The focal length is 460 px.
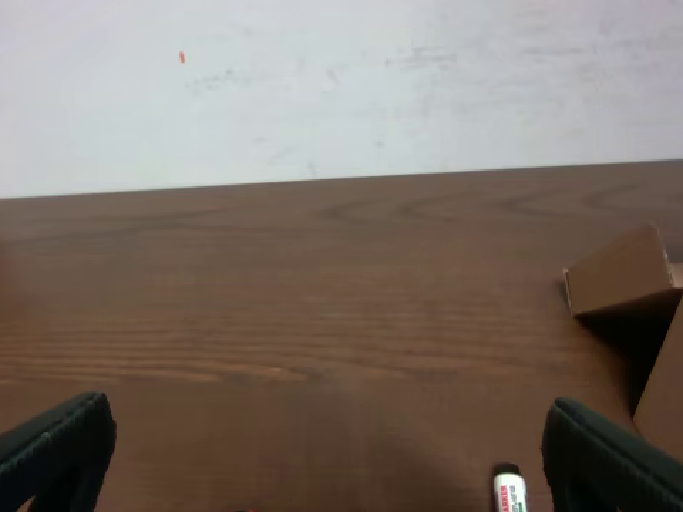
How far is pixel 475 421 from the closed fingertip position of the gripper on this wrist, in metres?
0.22

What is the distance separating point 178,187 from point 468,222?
388 millimetres

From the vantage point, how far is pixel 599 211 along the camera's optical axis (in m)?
0.50

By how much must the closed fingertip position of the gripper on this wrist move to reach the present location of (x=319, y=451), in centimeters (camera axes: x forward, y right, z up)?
(18.3, -0.9, -8.4)

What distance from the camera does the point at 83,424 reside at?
8.4 cm

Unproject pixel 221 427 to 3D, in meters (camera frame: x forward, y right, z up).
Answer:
(0.297, -0.079, -0.112)

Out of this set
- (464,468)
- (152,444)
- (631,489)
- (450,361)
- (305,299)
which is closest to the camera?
(631,489)

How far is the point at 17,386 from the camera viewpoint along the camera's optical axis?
1.113 ft

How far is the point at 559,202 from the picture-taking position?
519mm

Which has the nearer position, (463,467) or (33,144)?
(463,467)

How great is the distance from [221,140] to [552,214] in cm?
40.4

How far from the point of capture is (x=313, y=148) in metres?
0.59

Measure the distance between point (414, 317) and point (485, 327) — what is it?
0.06 m

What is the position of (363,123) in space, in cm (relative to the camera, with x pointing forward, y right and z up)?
(57.1, 2.7, 16.4)

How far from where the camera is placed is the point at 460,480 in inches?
10.19

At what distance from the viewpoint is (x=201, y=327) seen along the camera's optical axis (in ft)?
1.26

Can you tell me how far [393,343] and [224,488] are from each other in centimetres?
15.5

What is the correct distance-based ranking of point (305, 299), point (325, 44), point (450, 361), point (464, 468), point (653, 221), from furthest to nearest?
1. point (325, 44)
2. point (653, 221)
3. point (305, 299)
4. point (450, 361)
5. point (464, 468)

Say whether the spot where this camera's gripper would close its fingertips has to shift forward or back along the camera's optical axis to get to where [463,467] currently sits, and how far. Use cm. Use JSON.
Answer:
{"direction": "forward", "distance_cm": 16.9}

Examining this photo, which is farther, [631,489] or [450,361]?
[450,361]

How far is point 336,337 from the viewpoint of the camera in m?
0.36

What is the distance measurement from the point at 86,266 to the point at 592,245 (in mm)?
510

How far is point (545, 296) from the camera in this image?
38.7cm

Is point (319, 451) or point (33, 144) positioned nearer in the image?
point (319, 451)

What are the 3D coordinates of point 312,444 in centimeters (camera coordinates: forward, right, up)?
(28.3, -1.8, -11.6)

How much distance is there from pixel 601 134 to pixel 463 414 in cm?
44.2

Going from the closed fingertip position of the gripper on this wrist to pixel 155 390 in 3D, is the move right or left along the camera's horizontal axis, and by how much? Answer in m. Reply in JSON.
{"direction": "left", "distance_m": 0.129}
